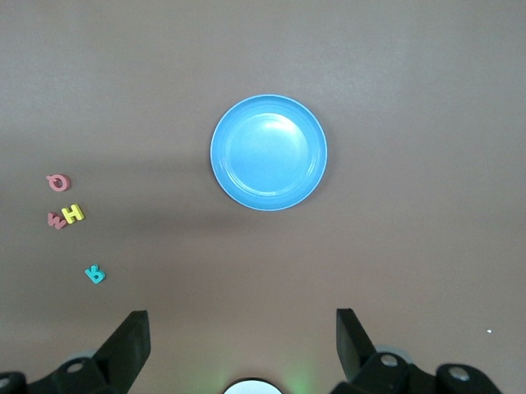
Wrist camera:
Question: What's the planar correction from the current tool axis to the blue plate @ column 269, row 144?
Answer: right: 0.02 metres, up: 0.11 metres

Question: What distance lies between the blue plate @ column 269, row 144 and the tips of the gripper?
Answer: 0.42 metres

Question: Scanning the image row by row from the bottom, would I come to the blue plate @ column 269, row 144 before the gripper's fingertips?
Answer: no

